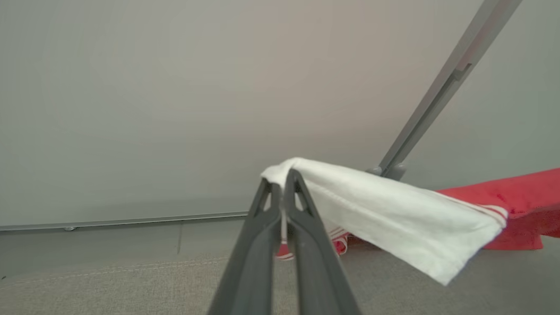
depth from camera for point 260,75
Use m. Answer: It's about 0.345 meters away.
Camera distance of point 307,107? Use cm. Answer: 39.9 centimeters.
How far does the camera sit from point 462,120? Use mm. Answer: Point 462,120 sits about 514 millimeters away.
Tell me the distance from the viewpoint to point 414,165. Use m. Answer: The depth is 0.592 meters.
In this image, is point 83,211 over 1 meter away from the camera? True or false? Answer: false
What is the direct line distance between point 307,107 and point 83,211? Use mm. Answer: roughly 422 millimeters
